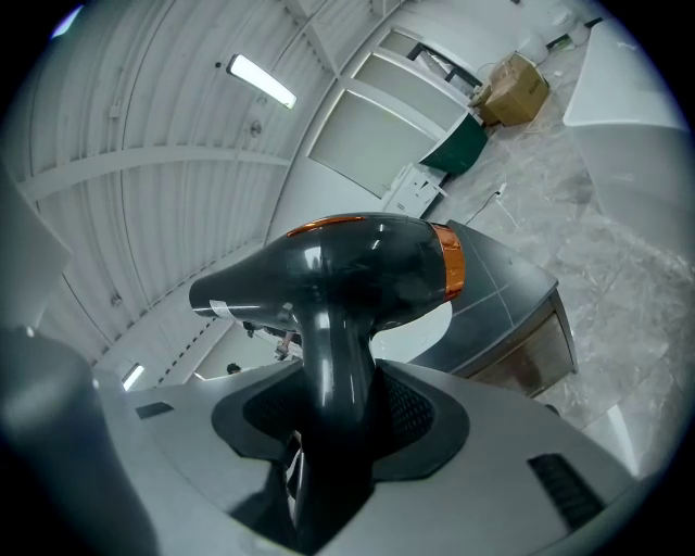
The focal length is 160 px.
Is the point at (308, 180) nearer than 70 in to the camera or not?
no
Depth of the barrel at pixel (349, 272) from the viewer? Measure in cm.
Looks like 8.8 cm.
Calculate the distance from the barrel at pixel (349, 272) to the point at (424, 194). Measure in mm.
~2899 mm
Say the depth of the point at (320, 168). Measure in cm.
Around 288.1 cm.
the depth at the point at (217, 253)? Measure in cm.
It's roughly 244.1 cm from the lens.
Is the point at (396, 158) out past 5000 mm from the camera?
no
